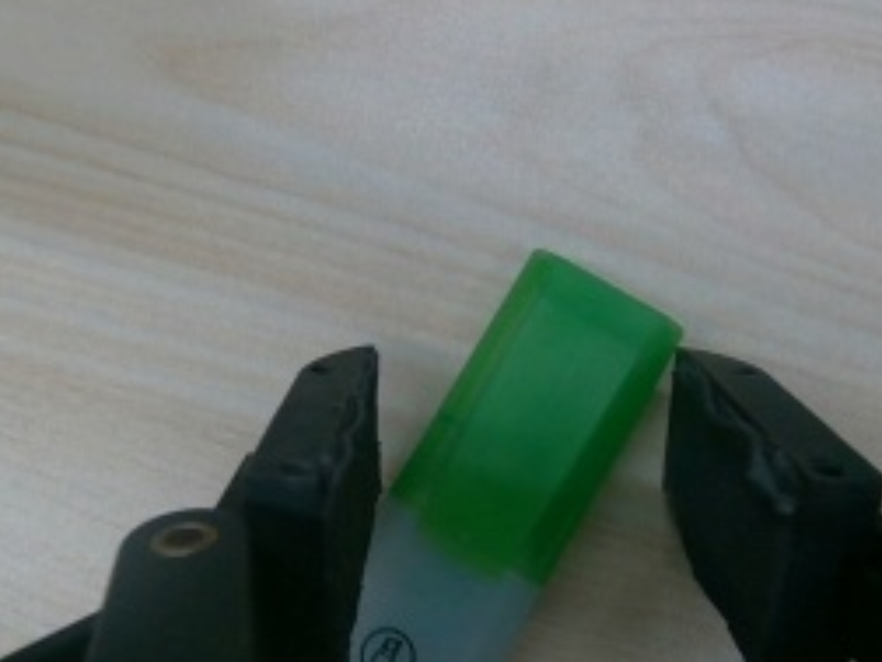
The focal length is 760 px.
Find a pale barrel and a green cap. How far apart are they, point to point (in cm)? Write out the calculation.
Pale barrel: pixel (418, 635), depth ≈ 9.8 cm
Green cap: pixel (540, 425), depth ≈ 10.6 cm
Offset across the image ≈ 3.1 cm
Depth offset = 10.6 - 9.8 = 0.8 cm
Straight-line distance = √(offset across the image² + depth offset²) = √(3.1² + 0.8²) = 3.2 cm
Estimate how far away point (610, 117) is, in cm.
12.0
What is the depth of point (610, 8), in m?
0.12
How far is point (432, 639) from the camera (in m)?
0.10
